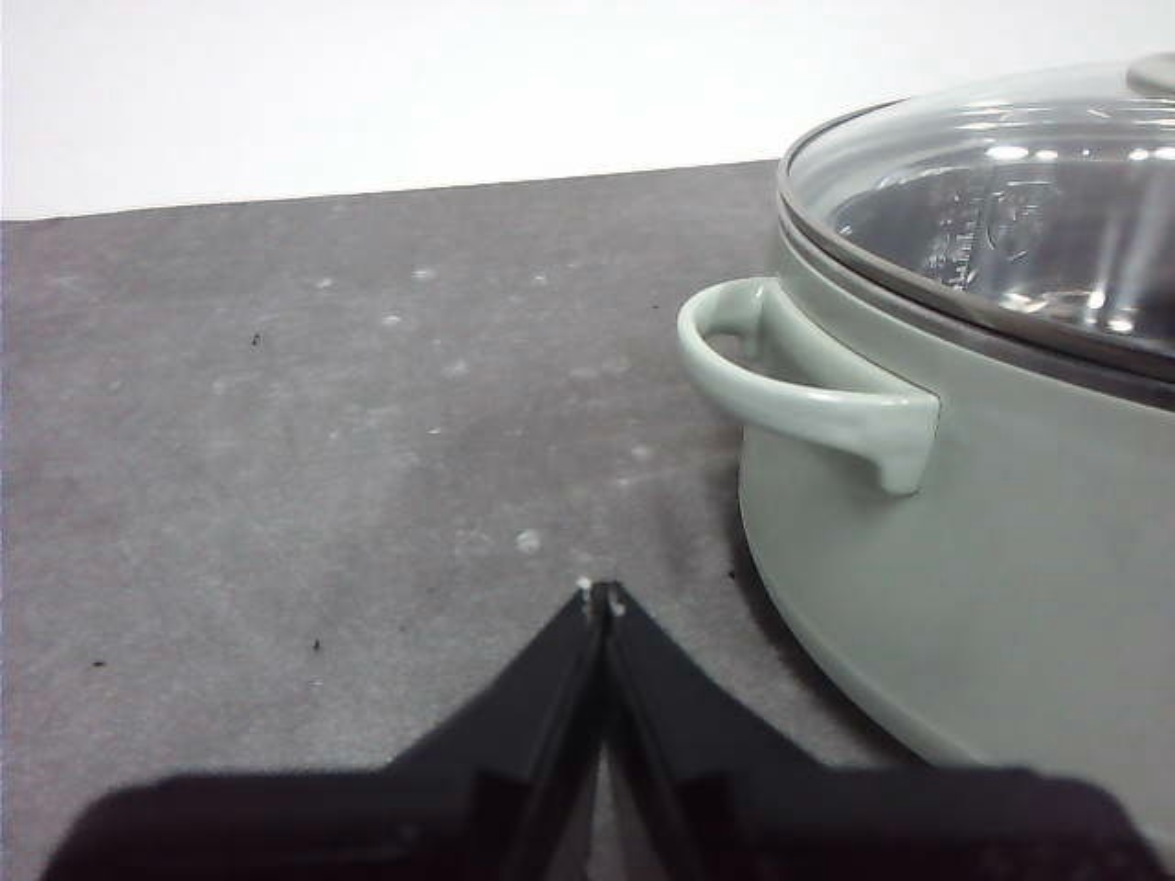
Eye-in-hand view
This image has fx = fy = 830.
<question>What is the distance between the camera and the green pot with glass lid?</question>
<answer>About 6.8 inches</answer>
